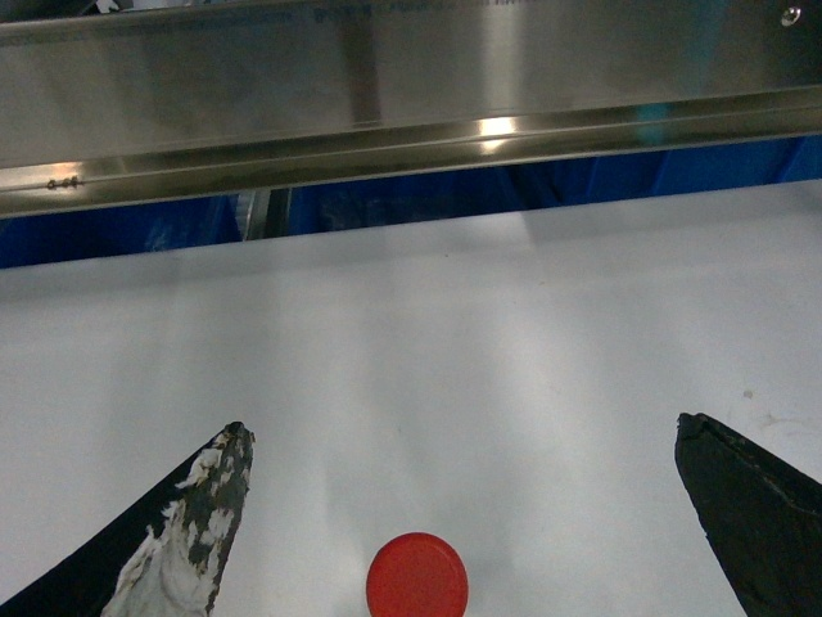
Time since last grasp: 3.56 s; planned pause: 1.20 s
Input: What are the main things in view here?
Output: Red disc, two dark gripper fingers, white surface, metal panel, blue containers
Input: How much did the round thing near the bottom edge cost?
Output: The photo doesn't show its price, so I can't tell.
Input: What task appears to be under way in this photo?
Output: The gripper seems to be positioned to pick up the round red object.
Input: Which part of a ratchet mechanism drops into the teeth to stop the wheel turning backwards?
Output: It is the pawl that catches the teeth and blocks reverse motion.
Input: aligned with the red cap at x=418, y=580 within 5 cm? Reply YES or NO.
Output: NO
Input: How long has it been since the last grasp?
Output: 3.56 s
